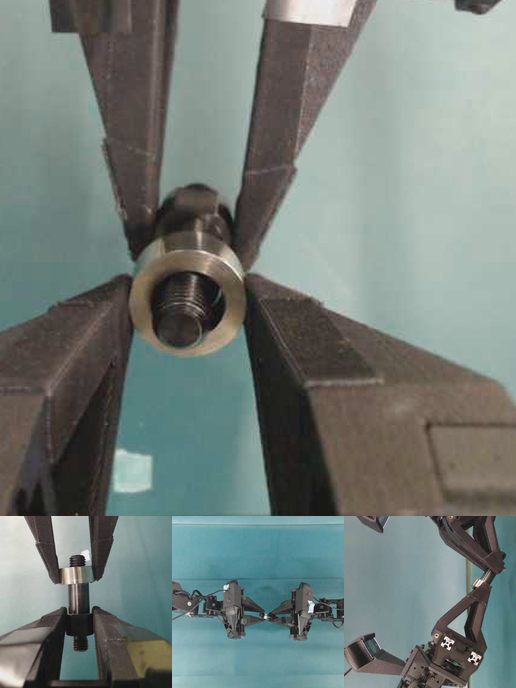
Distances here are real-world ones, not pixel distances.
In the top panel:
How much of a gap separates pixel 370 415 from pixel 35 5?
320mm

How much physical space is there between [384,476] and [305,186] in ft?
0.826

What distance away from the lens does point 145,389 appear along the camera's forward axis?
25.8cm

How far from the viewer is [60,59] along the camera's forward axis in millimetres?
332

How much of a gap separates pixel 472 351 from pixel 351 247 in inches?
2.37

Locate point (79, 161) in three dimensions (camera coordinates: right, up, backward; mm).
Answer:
(-72, 39, -305)

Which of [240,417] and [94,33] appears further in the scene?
[240,417]

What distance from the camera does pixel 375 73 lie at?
360 millimetres

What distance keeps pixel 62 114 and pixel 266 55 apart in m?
0.165

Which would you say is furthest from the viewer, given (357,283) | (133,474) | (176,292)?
(357,283)

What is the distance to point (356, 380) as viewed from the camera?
8.7 centimetres

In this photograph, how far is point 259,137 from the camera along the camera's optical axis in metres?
0.180

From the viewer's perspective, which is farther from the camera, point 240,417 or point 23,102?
point 23,102

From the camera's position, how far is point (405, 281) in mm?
302

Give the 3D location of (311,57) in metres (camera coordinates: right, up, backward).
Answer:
(0.012, 0.045, -0.174)

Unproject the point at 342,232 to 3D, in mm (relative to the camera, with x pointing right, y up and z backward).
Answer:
(34, 10, -309)

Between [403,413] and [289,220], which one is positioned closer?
[403,413]

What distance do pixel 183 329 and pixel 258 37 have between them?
0.783 ft

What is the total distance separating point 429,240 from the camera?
31.5 centimetres

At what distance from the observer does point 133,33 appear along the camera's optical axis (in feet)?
0.569

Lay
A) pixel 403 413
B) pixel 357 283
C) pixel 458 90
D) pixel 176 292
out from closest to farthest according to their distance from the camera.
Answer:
pixel 403 413 < pixel 176 292 < pixel 357 283 < pixel 458 90

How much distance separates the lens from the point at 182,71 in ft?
1.120

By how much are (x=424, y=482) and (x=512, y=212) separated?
0.912 ft
